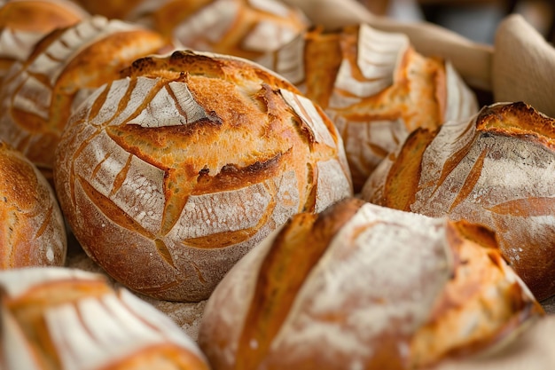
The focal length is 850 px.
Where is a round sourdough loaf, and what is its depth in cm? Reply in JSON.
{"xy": [192, 169], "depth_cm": 61.4}
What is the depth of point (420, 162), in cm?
67.2
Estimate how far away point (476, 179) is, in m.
0.63
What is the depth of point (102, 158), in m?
0.63
